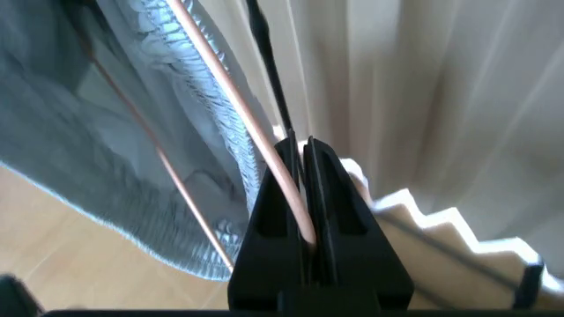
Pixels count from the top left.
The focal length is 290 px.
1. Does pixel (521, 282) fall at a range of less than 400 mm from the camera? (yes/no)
No
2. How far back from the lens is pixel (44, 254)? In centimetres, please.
The depth is 164.0 cm.
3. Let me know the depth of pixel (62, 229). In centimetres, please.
The camera is 170.0 cm from pixel (62, 229).
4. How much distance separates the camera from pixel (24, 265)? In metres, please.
Depth: 1.638 m.
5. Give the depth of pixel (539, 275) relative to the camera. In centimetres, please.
About 88.0 cm from the camera.
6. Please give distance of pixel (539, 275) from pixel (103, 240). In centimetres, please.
~191.3 cm
